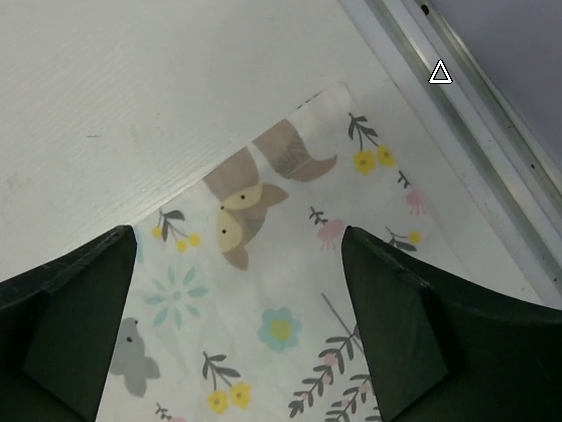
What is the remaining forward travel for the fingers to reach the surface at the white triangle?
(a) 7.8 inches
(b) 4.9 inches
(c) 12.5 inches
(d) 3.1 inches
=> (b)
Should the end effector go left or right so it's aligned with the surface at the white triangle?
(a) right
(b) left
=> (a)
